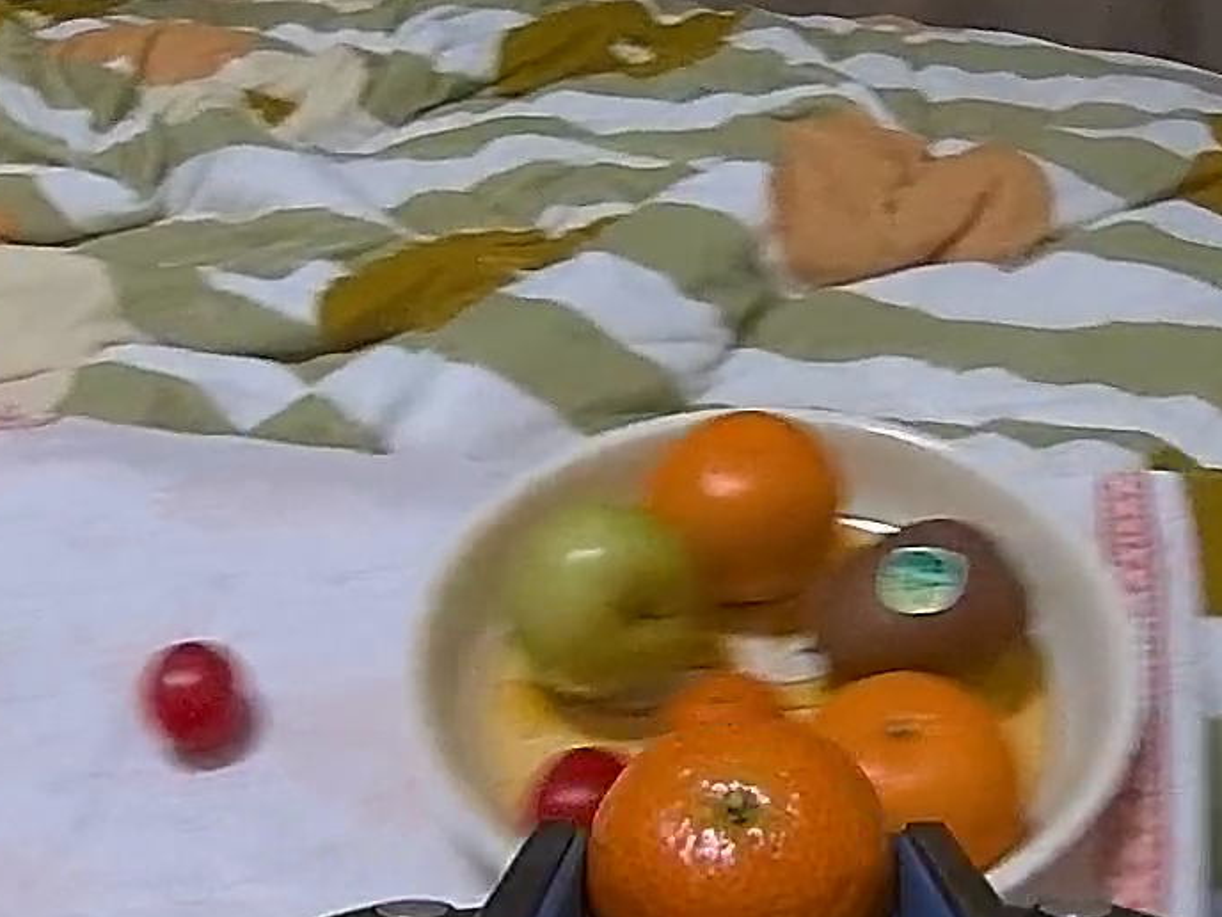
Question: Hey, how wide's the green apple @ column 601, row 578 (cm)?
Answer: 5.4

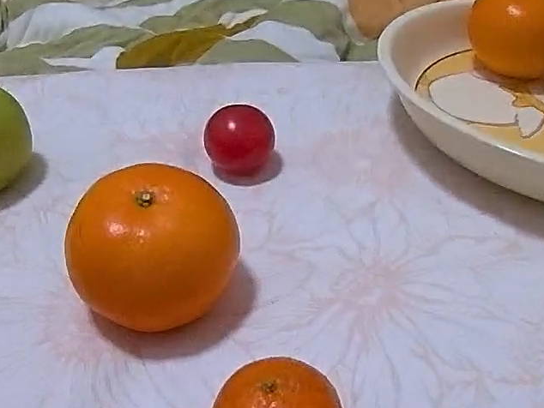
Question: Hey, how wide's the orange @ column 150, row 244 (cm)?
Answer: 5.6

